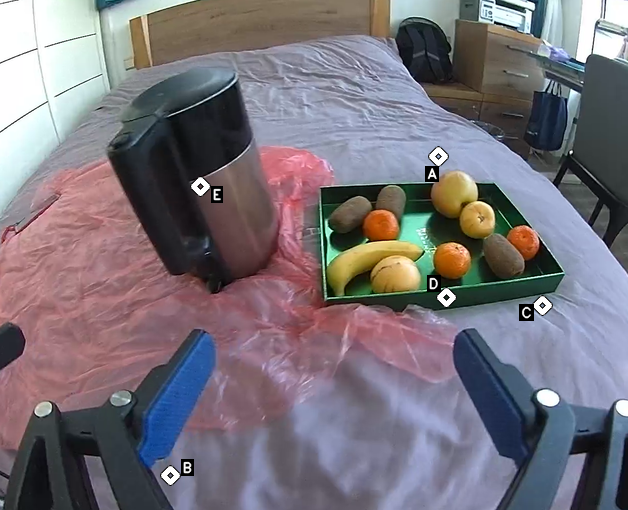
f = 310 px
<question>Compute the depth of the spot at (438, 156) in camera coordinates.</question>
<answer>~21.9in</answer>
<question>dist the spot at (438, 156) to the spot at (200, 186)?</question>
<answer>~18.3in</answer>
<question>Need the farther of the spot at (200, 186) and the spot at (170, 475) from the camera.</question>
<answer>the spot at (200, 186)</answer>
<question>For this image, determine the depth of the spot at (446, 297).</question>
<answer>~11.8in</answer>
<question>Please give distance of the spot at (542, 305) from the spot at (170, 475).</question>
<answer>~16.2in</answer>
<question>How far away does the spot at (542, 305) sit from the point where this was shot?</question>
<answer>~11.1in</answer>
